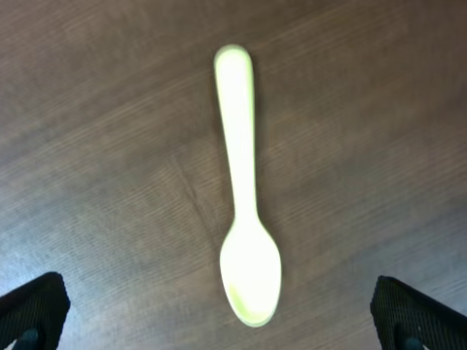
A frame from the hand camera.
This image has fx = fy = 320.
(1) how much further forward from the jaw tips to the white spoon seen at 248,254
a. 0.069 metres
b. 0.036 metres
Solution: a
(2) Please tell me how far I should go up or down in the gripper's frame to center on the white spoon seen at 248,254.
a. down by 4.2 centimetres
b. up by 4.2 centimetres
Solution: a
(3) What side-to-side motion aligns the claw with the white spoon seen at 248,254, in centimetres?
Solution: right by 1.6 centimetres
